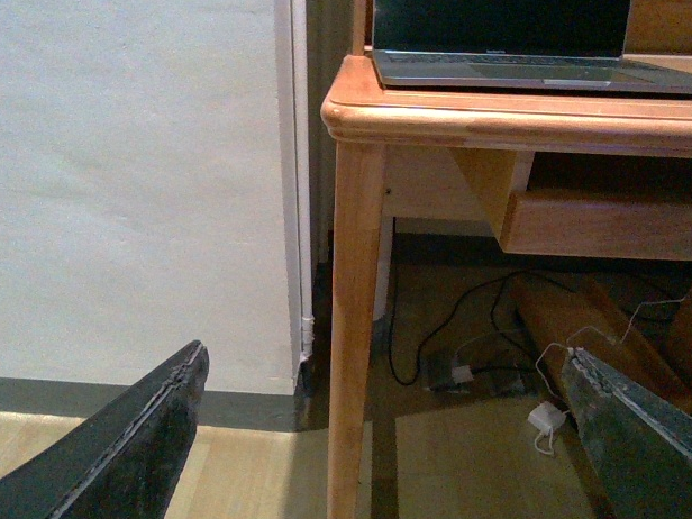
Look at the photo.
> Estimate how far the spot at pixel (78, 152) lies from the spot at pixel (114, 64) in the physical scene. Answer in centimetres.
14.3
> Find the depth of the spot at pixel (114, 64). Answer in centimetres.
58.7
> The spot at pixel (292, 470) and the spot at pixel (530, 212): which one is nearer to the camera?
spot at pixel (530, 212)
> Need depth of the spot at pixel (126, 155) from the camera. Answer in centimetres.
64.9
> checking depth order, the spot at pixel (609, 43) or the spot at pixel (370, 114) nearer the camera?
spot at pixel (370, 114)
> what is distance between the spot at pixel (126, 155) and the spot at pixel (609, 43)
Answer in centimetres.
65.6
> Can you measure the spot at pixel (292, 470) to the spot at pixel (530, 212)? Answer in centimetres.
73.5
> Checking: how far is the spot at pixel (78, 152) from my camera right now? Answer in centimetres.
64.7
